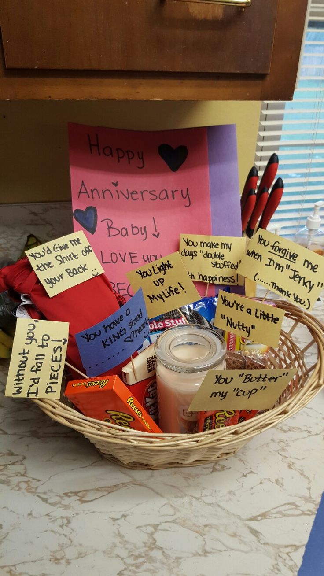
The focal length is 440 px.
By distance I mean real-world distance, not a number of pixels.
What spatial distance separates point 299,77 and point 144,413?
78 cm

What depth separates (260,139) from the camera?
3.34ft

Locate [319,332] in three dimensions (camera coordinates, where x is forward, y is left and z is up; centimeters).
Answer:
(69, -25, -7)

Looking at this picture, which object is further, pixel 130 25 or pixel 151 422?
pixel 151 422

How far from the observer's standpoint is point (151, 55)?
1.71 ft

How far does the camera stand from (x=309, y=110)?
1.05 m

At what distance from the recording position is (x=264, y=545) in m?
0.54

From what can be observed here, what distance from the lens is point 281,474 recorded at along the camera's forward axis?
0.63 m

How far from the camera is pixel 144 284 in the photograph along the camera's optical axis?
71cm

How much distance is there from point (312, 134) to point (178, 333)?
71 cm

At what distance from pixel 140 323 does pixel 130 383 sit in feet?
0.29

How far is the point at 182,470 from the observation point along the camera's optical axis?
0.64 metres

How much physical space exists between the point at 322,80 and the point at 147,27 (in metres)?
0.67

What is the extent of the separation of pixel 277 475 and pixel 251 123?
0.70 metres

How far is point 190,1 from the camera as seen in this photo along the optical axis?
1.67 feet

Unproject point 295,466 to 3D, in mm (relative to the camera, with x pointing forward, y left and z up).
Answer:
(646, -195, -260)

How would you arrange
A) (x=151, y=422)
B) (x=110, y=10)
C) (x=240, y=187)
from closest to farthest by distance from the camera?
(x=110, y=10), (x=151, y=422), (x=240, y=187)

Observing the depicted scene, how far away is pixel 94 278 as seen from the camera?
674 mm

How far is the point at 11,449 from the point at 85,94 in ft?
1.68

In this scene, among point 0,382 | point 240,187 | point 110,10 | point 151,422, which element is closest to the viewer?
point 110,10

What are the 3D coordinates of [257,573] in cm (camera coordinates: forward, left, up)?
(51, -11, -33)

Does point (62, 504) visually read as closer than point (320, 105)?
Yes

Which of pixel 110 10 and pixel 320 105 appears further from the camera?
pixel 320 105
